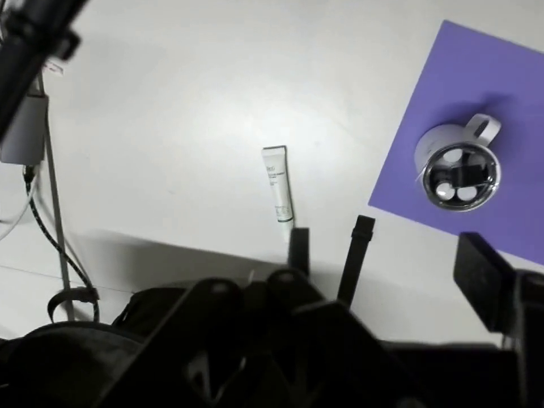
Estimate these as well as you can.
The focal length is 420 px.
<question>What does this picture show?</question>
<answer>A white surface seen from above holds a small white tube and a mug on a purple sheet, with dark robot or gripper parts along the bottom.</answer>
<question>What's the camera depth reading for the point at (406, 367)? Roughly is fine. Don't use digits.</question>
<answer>Eight centimetres.</answer>
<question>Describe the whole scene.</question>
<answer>A white tabletop is seen from above, with a slim white tube lying near the middle and a mug with a handle standing on a purple sheet at the right. Black gripper parts fill much of the bottom edge. Cables and a pale box-like item are at the left, and a dark pole crosses the top left corner.</answer>
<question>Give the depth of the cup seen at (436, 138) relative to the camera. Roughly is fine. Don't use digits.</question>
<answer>Forty-eight centimetres.</answer>
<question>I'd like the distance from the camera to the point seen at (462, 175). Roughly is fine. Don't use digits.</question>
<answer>Forty-five centimetres.</answer>
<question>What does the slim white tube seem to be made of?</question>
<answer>It seems to be made of plastic.</answer>
